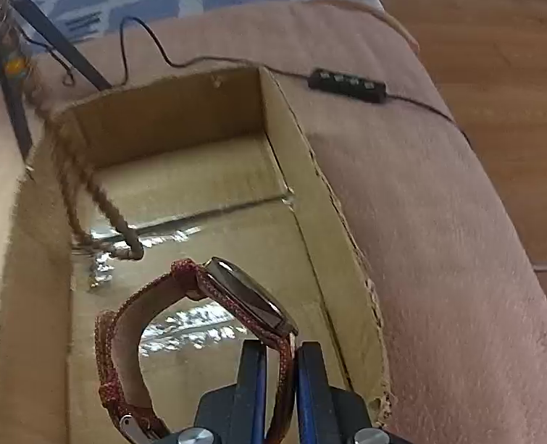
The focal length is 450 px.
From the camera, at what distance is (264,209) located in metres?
0.30

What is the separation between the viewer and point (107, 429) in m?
0.21

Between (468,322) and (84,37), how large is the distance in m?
0.59

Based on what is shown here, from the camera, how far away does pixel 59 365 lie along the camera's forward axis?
0.22 m

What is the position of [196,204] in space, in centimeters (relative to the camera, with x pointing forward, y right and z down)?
(30.2, -5.3, -1.2)

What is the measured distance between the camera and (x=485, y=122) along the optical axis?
0.84m

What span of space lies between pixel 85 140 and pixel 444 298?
0.28m

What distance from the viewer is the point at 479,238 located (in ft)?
0.93

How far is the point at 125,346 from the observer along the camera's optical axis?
0.387ft

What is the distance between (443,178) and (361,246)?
0.09 metres

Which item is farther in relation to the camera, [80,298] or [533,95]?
[533,95]

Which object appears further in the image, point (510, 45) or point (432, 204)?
point (510, 45)

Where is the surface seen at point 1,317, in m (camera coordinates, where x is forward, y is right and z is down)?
(0.190, -0.137, 0.047)

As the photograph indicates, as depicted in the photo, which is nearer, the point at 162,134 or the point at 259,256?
the point at 259,256

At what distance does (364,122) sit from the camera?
0.36m

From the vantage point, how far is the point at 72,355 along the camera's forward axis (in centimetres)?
23.7

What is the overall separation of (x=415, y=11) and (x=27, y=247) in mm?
1288

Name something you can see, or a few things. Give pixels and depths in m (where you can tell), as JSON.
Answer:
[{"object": "necklace", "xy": [67, 160]}, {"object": "box", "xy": [335, 225], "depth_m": 0.216}, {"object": "brown leather watch", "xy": [190, 305]}]
